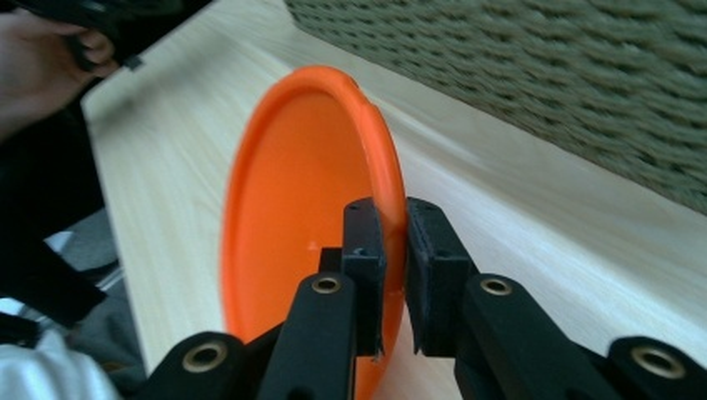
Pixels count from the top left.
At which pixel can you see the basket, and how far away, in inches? column 534, row 92, 7 inches
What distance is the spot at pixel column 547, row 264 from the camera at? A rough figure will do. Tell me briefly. Depth: 6 inches.
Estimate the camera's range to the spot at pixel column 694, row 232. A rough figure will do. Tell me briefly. I'd say 6 inches.
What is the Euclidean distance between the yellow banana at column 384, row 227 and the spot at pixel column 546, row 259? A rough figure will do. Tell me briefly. I can't see the yellow banana here.
